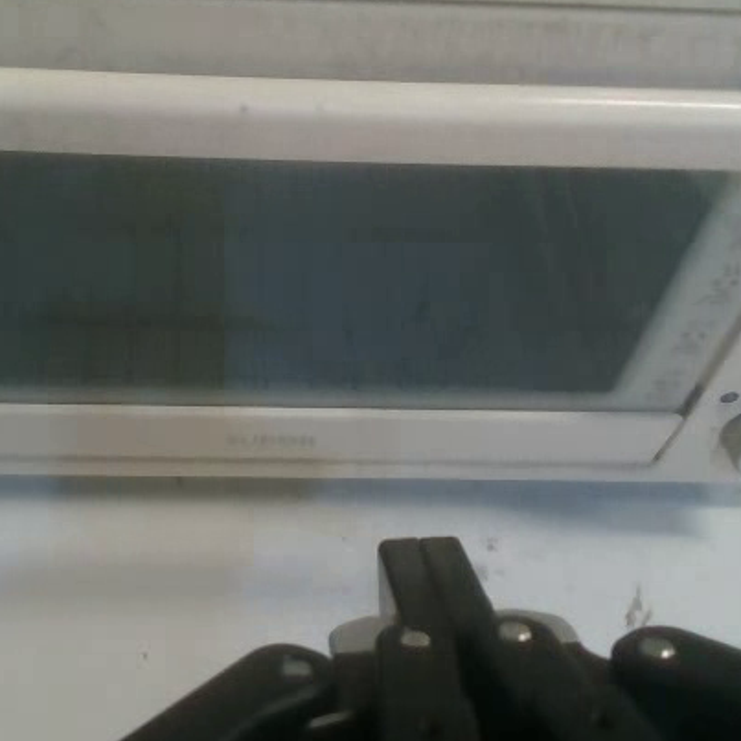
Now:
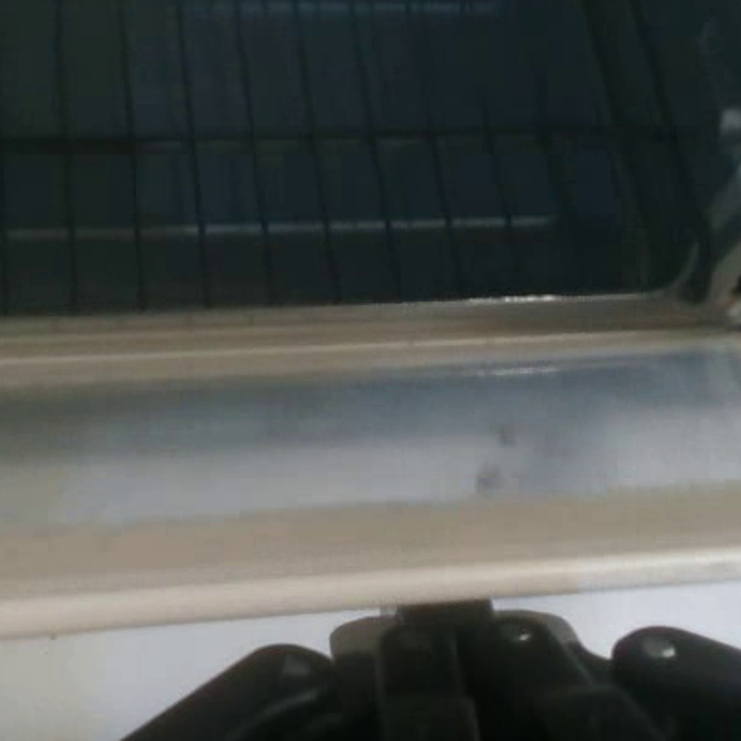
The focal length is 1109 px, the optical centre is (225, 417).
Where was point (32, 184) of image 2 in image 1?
[152, 348]
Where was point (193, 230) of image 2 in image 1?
[262, 382]
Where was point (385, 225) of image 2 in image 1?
[400, 384]
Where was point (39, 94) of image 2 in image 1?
[161, 293]
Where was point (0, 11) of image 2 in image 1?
[139, 242]
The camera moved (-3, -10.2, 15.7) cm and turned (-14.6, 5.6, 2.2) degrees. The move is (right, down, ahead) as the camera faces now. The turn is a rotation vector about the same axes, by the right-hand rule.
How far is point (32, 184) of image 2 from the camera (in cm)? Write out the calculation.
Same point in image 1: (152, 348)
Lens distortion: small
Corrected for the turn = (152, 348) rotated by (14.6, -5.6, -2.2) degrees = (27, 56)
Parallax in y = 56 - 184 = -128 px
Pixels from centre = 56 - 417 = -361 px
Depth = (focal length · move down - pixels from centre · move ahead) / parallax = (1109 · (-10.2) - (-361) · 15.7) / (-128) = (-11311.8 - (-5667.7)) / (-128) = -5644.1 / (-128) = 44.1 cm
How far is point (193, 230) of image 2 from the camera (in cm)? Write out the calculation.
Same point in image 1: (262, 382)
Lens distortion: small
Corrected for the turn = (262, 382) rotated by (14.6, -5.6, -2.2) degrees = (145, 91)
Parallax in y = 91 - 230 = -139 px
Pixels from centre = 91 - 417 = -326 px
Depth = (focal length · move down - pixels from centre · move ahead) / parallax = (1109 · (-10.2) - (-326) · 15.7) / (-139) = (-11311.8 - (-5118.2)) / (-139) = -6193.6 / (-139) = 44.6 cm
